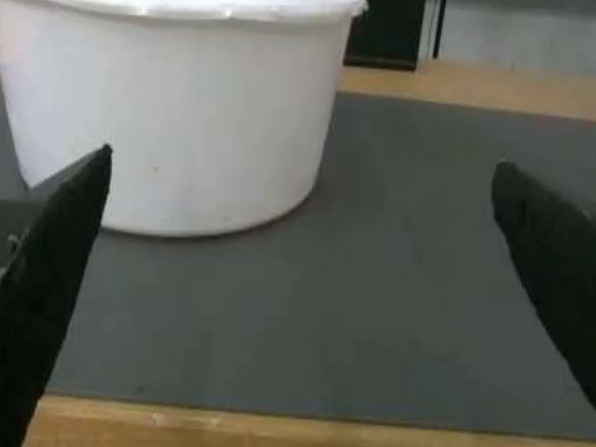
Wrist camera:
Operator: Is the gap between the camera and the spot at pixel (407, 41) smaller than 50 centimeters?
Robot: no
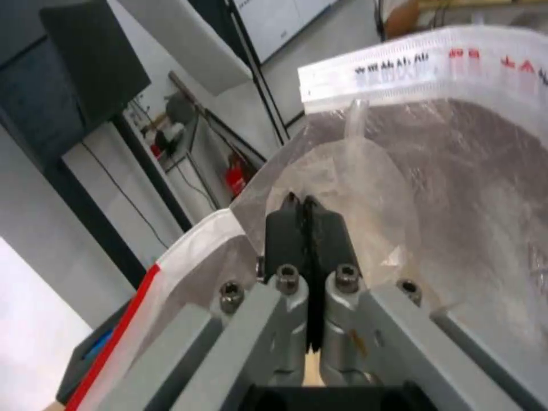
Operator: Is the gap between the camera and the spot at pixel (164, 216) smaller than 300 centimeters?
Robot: yes
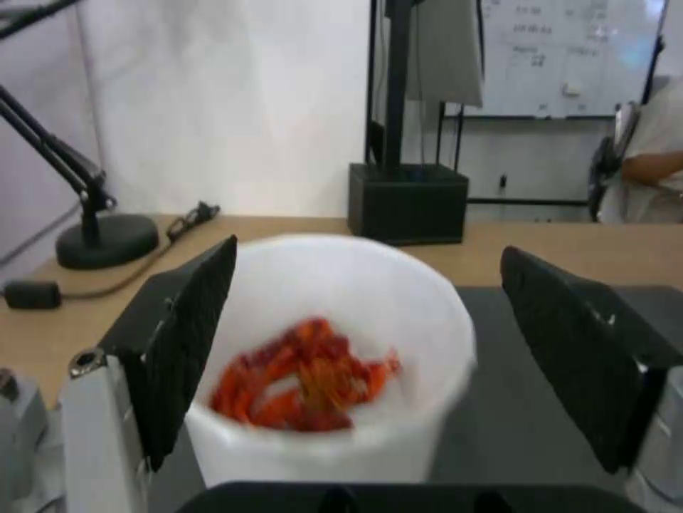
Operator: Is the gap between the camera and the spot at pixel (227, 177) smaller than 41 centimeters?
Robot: no
